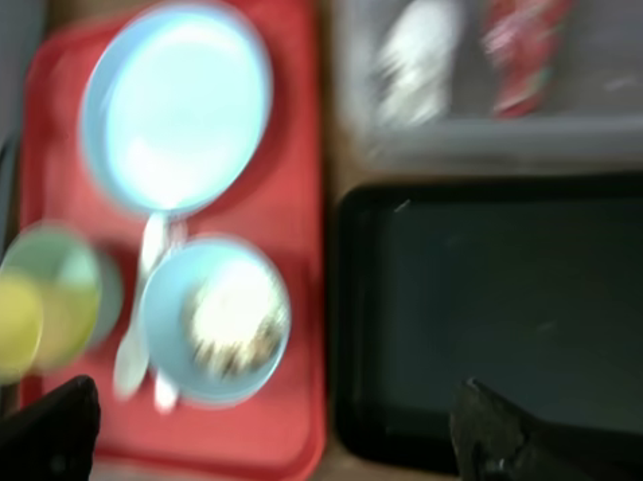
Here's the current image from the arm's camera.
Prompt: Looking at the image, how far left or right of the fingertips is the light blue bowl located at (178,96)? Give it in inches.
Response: left by 3.5

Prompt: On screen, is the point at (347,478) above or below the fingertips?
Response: below

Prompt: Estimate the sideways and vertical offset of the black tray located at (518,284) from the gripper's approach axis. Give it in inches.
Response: right by 6.4 / down by 3.0

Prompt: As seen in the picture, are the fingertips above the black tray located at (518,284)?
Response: no

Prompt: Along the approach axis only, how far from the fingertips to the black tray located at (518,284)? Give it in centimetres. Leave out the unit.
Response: 18.1

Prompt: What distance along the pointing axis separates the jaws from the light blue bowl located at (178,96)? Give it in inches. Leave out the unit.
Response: 13.1

